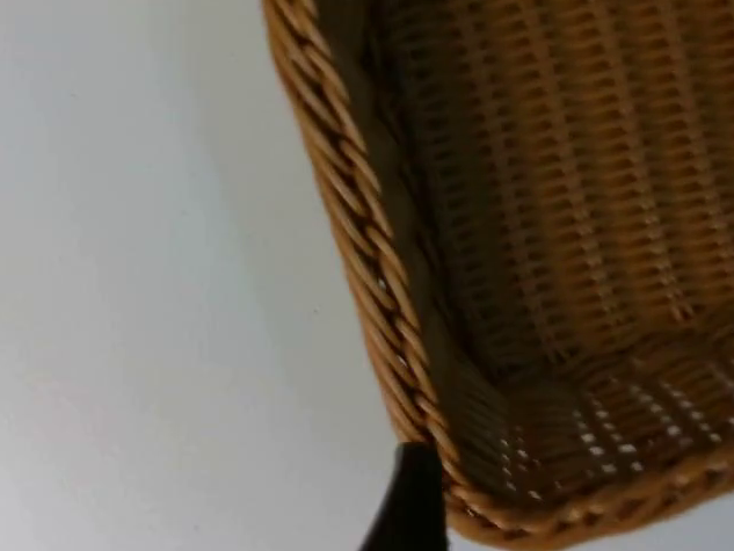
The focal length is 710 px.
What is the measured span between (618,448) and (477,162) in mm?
104

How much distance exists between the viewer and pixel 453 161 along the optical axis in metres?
0.25

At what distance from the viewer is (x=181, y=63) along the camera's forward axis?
256 mm

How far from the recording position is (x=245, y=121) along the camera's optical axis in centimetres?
25.8

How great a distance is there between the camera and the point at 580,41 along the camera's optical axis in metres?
0.25

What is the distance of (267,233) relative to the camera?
0.26 metres

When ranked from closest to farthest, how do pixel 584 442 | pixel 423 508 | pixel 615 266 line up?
pixel 423 508 < pixel 584 442 < pixel 615 266

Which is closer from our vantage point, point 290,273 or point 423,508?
point 423,508

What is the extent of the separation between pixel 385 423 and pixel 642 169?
5.12 inches

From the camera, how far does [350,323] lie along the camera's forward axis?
264 mm

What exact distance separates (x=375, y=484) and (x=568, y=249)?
0.367ft

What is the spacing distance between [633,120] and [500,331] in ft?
0.28

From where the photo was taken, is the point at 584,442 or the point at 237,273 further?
the point at 237,273

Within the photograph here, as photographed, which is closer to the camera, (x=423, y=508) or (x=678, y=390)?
(x=423, y=508)

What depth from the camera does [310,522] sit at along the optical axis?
0.869 feet

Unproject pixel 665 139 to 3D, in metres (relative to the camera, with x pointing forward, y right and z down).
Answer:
(0.251, 0.104, -0.047)

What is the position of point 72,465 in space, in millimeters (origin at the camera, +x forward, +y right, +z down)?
(257, -105, 68)

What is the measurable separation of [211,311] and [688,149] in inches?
7.04

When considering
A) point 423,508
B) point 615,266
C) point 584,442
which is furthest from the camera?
point 615,266

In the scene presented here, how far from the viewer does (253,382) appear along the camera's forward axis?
26.1 centimetres

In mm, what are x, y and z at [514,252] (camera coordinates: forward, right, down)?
(251, 52, -8)

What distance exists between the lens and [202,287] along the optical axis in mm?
259

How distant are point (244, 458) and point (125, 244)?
0.09m
